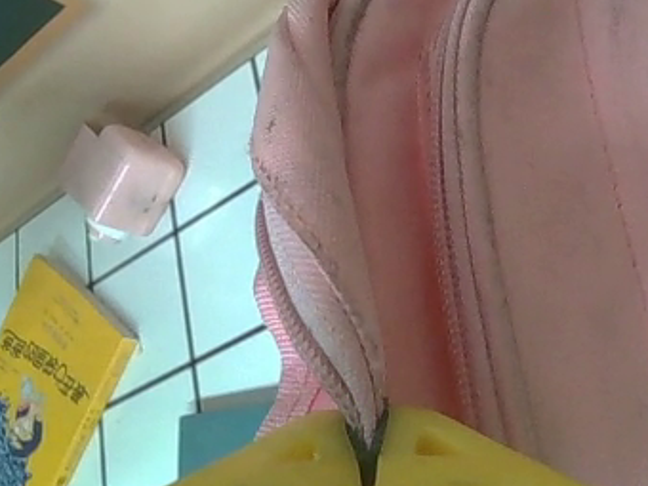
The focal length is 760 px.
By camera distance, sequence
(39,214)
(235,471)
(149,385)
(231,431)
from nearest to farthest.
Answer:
(235,471), (231,431), (149,385), (39,214)

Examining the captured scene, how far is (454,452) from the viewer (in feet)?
0.260

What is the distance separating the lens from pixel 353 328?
3.61 inches

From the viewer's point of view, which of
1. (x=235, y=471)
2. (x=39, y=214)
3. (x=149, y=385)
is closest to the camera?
(x=235, y=471)

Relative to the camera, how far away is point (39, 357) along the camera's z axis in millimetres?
603

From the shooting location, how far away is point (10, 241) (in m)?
0.702

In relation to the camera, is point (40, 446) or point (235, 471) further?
point (40, 446)

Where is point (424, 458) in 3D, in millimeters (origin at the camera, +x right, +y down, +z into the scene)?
(10, 22, 78)

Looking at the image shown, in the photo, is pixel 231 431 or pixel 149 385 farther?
pixel 149 385

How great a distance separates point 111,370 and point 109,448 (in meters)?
0.054

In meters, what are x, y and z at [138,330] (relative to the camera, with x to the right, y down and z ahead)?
(-0.135, 0.063, 0.560)

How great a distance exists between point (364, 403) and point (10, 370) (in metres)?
0.601

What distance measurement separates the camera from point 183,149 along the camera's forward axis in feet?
1.890

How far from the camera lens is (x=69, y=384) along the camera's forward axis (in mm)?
574

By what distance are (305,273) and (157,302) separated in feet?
1.560

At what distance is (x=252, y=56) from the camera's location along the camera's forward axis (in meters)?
0.553

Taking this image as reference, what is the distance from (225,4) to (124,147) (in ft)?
0.412

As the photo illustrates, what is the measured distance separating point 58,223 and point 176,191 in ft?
0.494

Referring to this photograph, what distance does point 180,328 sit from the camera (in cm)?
53.3

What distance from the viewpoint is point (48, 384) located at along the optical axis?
589 mm

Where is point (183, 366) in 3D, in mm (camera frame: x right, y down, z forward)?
(-94, 83, 522)

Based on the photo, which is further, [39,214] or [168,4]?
[39,214]

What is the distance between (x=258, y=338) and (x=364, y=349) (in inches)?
15.77
